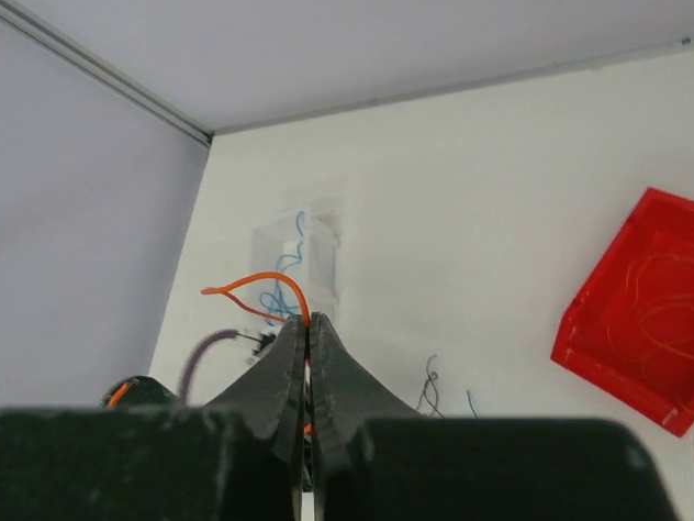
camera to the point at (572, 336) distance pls About 471 millimetres.
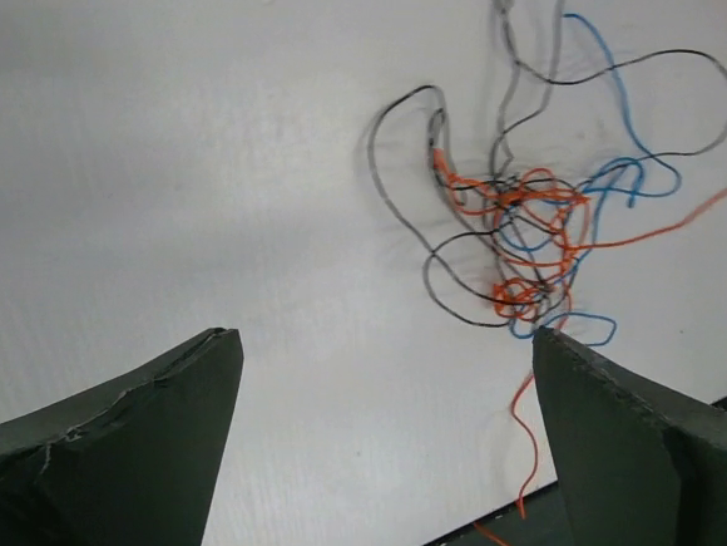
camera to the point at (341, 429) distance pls About 287 millimetres.
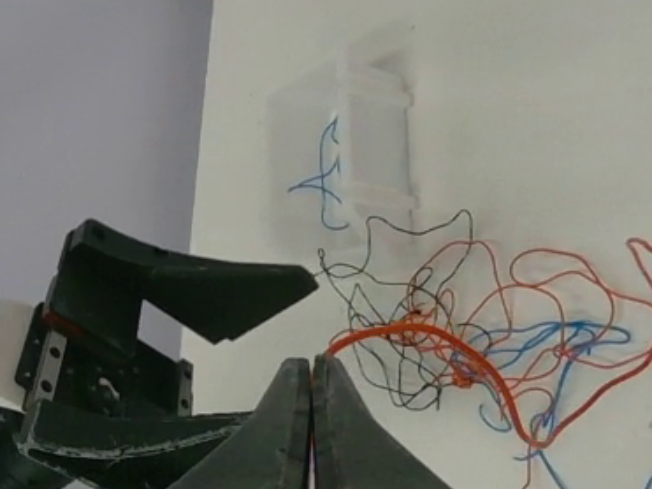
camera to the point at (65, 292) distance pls About 363 millimetres.
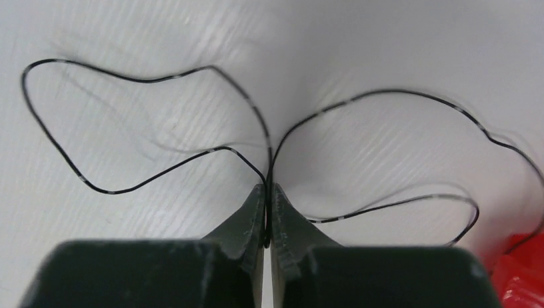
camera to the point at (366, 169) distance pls About 148 millimetres.
